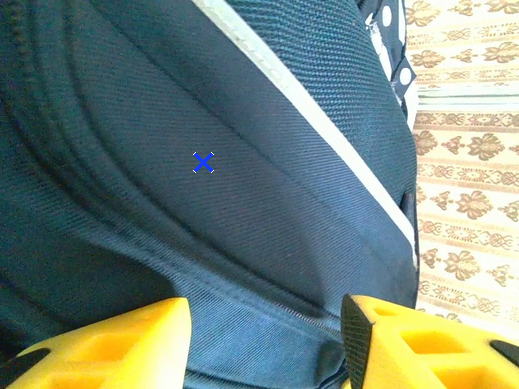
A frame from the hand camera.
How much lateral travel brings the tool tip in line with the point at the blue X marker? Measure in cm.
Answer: 1.7 to the left
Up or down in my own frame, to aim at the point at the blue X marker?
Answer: up
